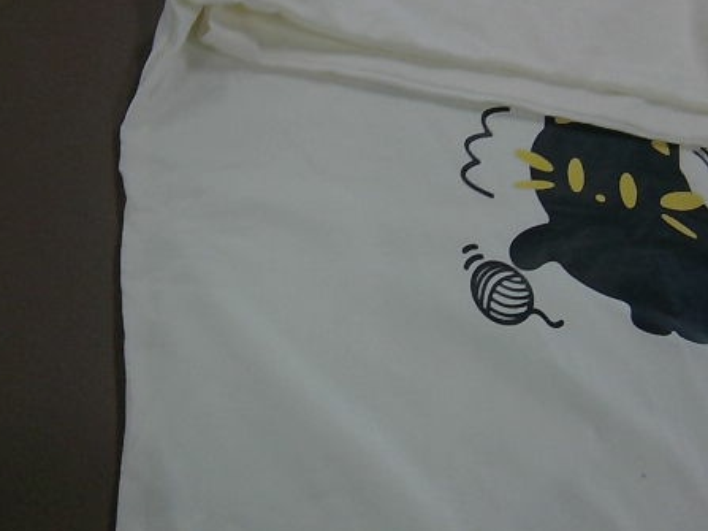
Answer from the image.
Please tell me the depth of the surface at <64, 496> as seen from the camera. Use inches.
9.6 in
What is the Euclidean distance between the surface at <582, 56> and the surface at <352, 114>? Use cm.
14.0 cm
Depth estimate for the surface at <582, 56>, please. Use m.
0.384 m
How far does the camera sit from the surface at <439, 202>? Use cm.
32.9 cm
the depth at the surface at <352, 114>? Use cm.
32.5 cm
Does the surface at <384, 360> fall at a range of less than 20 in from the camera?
yes
